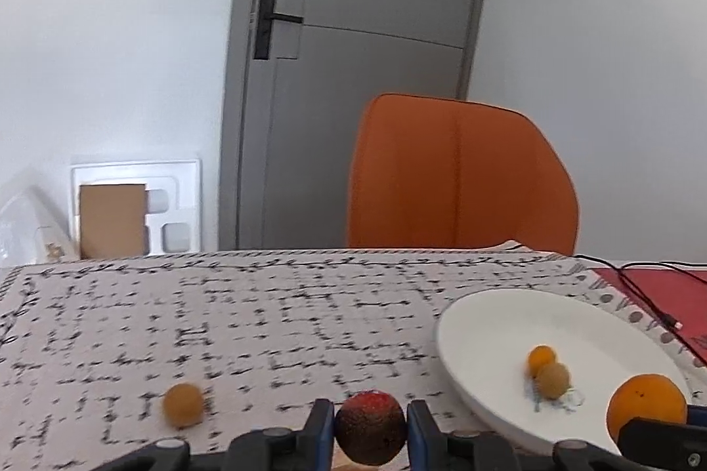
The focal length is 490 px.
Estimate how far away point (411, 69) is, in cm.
162.7
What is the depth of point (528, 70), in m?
1.381
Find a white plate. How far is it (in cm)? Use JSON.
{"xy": [489, 332], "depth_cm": 38.8}
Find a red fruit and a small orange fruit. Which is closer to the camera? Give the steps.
Red fruit: pixel (369, 421), depth ≈ 13.5 cm
Small orange fruit: pixel (653, 397), depth ≈ 17.8 cm
Depths: 13.5 < 17.8
Answer: red fruit
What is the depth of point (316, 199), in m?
1.738
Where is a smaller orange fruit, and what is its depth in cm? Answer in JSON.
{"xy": [540, 356], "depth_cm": 35.6}
